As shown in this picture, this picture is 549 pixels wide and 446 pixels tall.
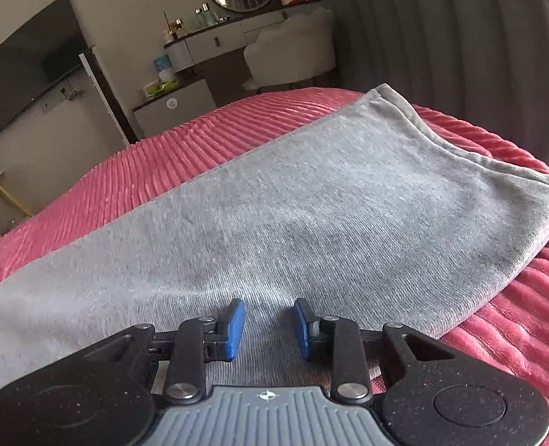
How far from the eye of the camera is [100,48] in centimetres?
163.7

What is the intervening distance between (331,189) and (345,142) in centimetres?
7.0

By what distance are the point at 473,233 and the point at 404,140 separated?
0.426 ft

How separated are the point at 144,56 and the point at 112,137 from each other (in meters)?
0.747

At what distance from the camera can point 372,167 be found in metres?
0.239

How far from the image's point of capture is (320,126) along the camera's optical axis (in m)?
0.301

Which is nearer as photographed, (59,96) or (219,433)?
(219,433)

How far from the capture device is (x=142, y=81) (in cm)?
190.6

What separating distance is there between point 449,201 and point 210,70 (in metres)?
1.934

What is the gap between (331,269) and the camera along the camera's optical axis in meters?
0.161

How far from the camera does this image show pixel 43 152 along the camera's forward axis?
76.20 inches

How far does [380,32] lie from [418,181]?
1.547 meters

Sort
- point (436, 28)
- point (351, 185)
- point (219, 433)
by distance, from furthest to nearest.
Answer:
point (436, 28)
point (351, 185)
point (219, 433)

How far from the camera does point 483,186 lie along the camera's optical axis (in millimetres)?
181

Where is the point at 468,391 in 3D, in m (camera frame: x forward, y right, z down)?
(0.048, 0.046, 0.038)

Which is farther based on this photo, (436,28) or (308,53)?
(308,53)

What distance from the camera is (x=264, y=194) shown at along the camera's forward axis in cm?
24.4

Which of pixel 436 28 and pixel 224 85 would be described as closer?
pixel 436 28

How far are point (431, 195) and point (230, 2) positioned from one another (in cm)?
239.3

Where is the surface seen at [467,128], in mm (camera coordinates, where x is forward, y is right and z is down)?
(277, 229, -118)

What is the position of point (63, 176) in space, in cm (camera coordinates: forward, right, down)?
(210.9, -192.1, -47.5)

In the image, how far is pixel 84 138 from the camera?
2.040 meters

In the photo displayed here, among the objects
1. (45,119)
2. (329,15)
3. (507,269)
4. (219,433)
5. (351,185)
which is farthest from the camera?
(45,119)
